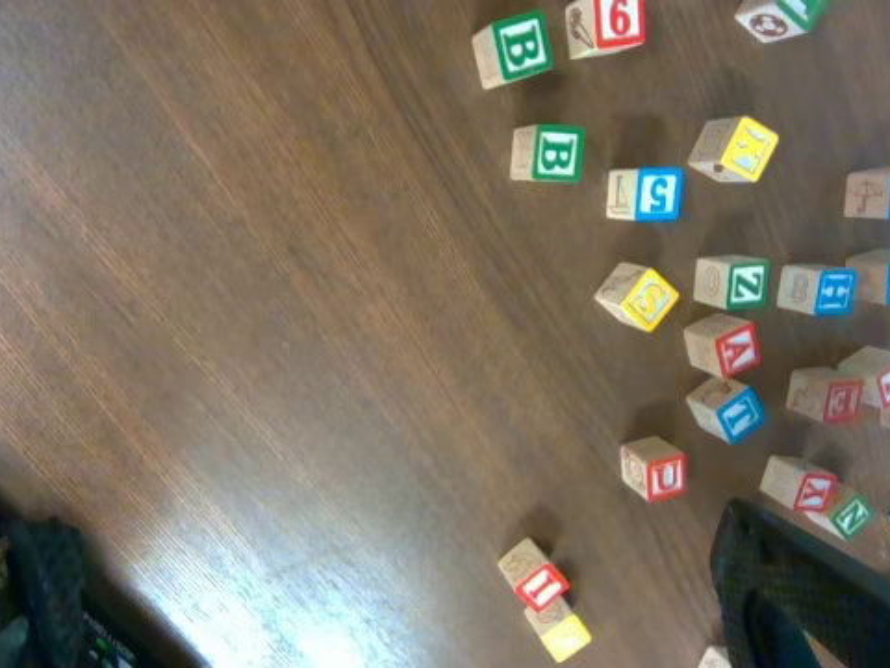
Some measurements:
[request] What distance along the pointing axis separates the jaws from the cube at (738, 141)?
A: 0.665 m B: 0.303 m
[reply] B
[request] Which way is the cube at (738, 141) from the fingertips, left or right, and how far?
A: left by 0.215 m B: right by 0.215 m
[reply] B
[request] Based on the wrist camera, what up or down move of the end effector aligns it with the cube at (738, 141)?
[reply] up by 0.019 m
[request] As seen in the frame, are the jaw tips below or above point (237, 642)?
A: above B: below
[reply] A
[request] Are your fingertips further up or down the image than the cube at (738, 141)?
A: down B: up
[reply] A
